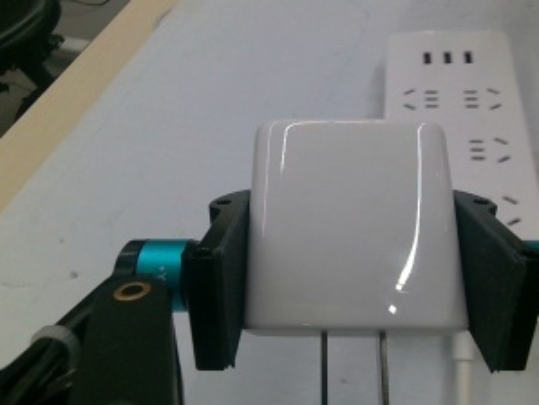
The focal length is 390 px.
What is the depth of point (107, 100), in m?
0.345
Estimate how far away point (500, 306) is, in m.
0.077
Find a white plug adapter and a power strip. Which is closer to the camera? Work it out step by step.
White plug adapter: at (357, 268), depth ≈ 9.1 cm
Power strip: at (453, 85), depth ≈ 26.3 cm
Compare the depths: 9.1 < 26.3
Answer: white plug adapter
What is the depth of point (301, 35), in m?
0.356
